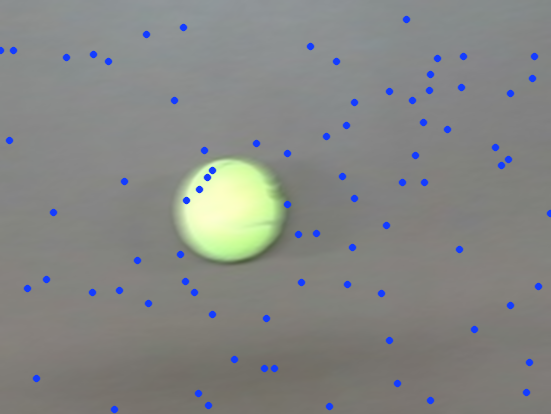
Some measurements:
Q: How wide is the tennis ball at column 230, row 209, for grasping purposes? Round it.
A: 3 inches
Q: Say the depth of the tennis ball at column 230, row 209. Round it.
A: 23 inches
